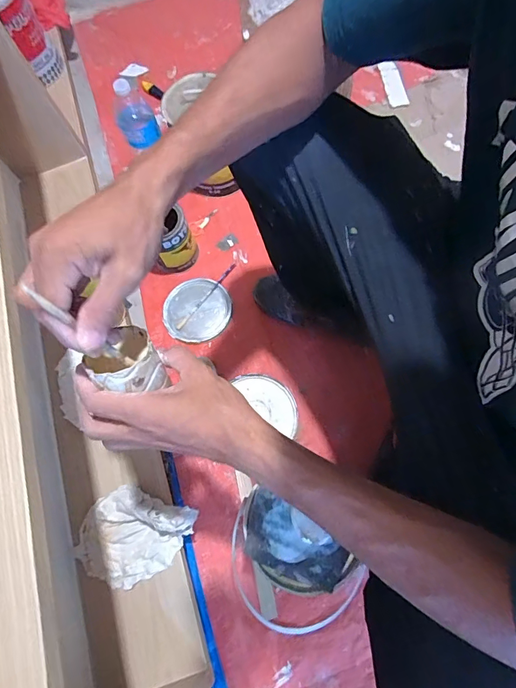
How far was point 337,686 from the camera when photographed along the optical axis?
626 mm

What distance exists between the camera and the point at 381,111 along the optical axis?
39.65 inches

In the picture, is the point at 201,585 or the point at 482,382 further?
the point at 201,585

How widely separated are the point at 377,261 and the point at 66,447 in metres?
0.589

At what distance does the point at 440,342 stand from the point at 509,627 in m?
0.242

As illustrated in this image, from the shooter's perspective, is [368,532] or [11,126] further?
[11,126]

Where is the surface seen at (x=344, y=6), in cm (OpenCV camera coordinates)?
(6.9, -27.1, 31.3)

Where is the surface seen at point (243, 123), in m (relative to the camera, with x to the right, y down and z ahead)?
(-0.012, -0.185, 0.329)

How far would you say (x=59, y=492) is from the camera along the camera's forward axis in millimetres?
650

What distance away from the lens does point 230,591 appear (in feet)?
2.260

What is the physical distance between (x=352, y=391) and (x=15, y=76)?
2.730 feet

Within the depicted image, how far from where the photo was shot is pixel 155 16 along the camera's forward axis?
1298 millimetres

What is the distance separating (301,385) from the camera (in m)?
0.788

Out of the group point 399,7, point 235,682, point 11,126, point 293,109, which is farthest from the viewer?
point 11,126

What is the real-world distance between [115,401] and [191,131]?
0.220 m

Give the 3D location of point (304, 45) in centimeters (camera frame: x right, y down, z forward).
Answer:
(4.0, -25.7, 33.6)

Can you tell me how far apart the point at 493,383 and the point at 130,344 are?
0.336 metres

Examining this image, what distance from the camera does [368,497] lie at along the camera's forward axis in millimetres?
299

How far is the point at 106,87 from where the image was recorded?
115.0 cm

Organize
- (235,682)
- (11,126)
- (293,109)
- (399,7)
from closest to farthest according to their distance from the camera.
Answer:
(399,7) < (293,109) < (235,682) < (11,126)

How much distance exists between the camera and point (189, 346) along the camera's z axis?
32.79 inches

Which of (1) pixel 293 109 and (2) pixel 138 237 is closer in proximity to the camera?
(2) pixel 138 237

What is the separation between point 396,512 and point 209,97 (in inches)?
13.97
